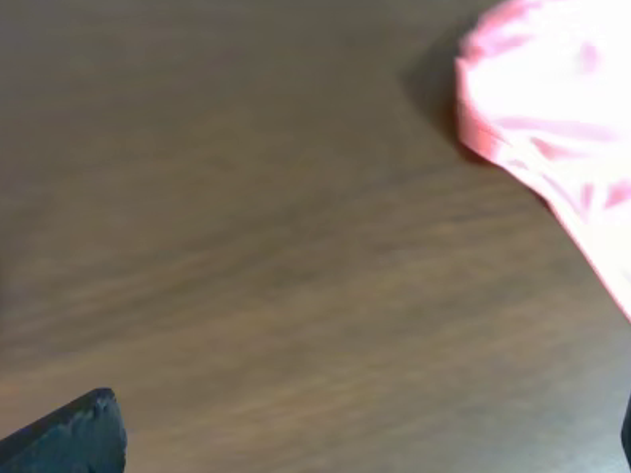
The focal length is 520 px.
Prompt: Compute the depth of the surface at (230, 465) in camera coordinates. Measure in centimeters. Return JSON.
Response: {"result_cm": 27.2}

Prompt: At what distance from the camera does the surface at (215, 37) appear (centimeters)? Return JSON.
Response: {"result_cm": 35.9}

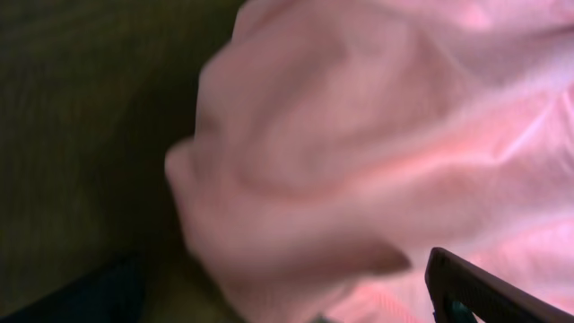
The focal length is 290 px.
Prompt: Compute the depth of the surface at (423, 246) in camera coordinates. Measure in centimeters. Return JSON.
Response: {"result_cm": 13.1}

Prompt: At what distance from the camera does the surface at (176, 71) appear (centimeters)? Return JSON.
Response: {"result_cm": 12.2}

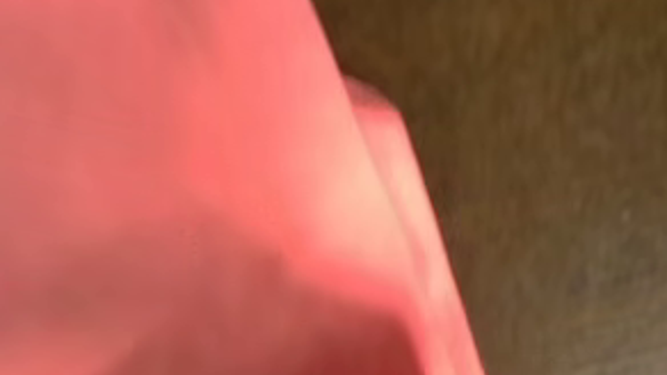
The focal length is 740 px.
Prompt: Compute the depth of the surface at (268, 309) in camera coordinates. Measure in centimeters. Return JSON.
Response: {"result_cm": 13.8}

Prompt: At what distance from the camera does the surface at (195, 193) appear (centimeters)? Return JSON.
Response: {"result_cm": 14.0}

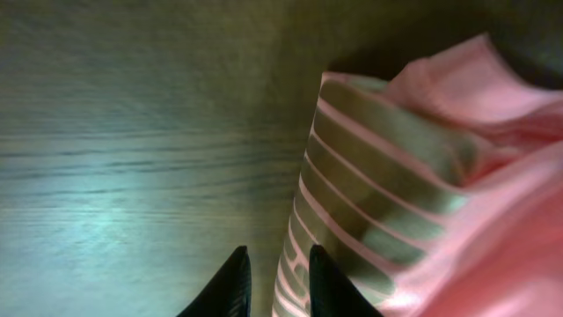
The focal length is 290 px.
Prompt: Compute the depth of the surface at (186, 299) in camera coordinates. Measure in centimeters. Return JSON.
Response: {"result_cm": 17.4}

Prompt: At what distance from the camera does the surface at (296, 177) appear (centimeters)? Return JSON.
Response: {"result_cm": 13.6}

